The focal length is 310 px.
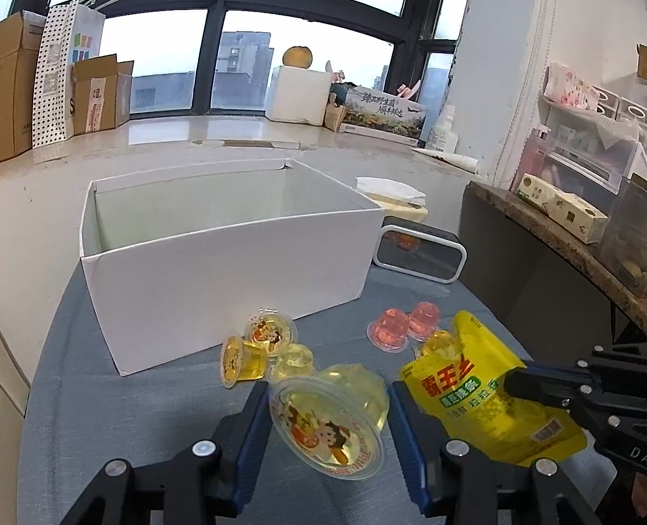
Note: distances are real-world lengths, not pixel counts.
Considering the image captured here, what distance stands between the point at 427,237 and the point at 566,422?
32.5cm

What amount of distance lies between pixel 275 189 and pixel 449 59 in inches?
36.85

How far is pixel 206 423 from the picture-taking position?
0.20 meters

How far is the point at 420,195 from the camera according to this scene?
19.12 inches

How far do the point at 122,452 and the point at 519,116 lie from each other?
102.6cm

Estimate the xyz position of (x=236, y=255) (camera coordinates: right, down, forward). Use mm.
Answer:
(-67, -7, 235)

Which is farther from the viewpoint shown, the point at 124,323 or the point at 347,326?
the point at 347,326

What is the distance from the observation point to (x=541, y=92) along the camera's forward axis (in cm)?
63.5

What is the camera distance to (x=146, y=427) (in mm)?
183

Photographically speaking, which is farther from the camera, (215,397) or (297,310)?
(297,310)

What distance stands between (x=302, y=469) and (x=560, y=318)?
1.29 meters

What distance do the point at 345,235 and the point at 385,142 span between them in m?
0.66

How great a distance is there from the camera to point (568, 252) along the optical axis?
0.49 meters

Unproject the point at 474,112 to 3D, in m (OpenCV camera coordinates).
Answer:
(0.441, -0.467, 0.774)

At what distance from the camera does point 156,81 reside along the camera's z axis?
80.0 centimetres

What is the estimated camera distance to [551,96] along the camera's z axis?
2.019ft

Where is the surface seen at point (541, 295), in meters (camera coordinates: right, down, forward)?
(0.934, 0.107, 1.088)

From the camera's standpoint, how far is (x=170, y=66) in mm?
792

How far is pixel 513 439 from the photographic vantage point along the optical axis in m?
0.14

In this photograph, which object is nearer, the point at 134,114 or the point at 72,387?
the point at 72,387

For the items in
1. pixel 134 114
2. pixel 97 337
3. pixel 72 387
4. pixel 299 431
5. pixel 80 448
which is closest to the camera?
pixel 299 431

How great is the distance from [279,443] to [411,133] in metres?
1.00

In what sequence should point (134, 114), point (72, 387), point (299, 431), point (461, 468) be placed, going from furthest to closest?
point (134, 114), point (72, 387), point (299, 431), point (461, 468)
